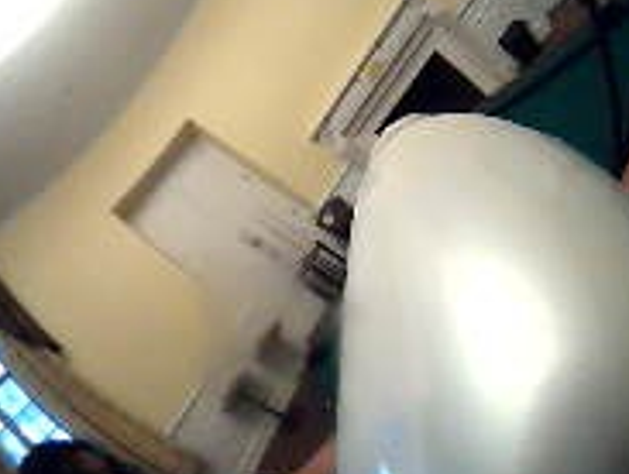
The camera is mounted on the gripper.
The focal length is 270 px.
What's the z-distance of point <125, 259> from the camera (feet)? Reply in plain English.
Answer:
It's roughly 7.6 ft from the lens.
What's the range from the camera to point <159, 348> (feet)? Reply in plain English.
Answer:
I'd say 7.2 ft.
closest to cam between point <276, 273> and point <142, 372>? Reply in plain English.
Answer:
It looks like point <142, 372> is nearer.
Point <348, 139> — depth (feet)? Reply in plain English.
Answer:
9.5 ft or so.
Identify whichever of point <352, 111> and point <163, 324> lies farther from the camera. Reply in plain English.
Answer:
Point <352, 111> is further.
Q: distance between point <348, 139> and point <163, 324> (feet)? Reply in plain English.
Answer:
That's roughly 9.1 ft.
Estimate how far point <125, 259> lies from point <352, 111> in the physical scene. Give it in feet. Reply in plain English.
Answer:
I get 9.6 ft.
